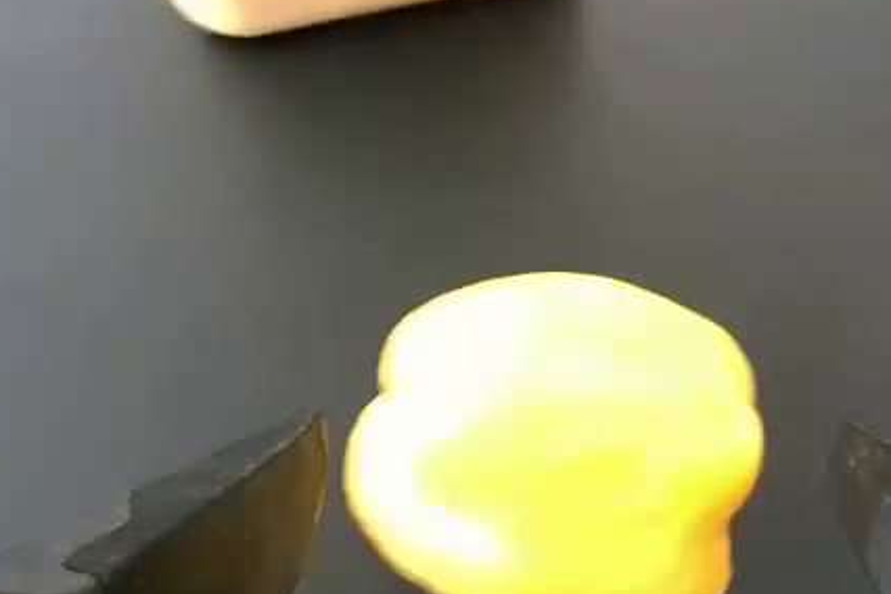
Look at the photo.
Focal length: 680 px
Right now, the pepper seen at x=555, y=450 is 5 millimeters from the gripper tips.
